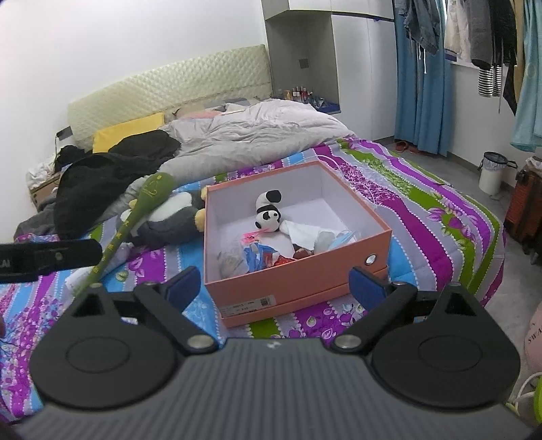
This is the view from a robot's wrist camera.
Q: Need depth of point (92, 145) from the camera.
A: Approximately 166.3 centimeters
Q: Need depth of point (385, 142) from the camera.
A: Approximately 233.1 centimeters
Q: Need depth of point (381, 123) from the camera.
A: Approximately 220.6 centimeters
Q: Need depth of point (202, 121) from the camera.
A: Approximately 129.8 centimeters
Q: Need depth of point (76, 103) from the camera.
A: Approximately 146.5 centimeters
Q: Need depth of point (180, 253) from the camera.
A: Approximately 59.6 centimeters
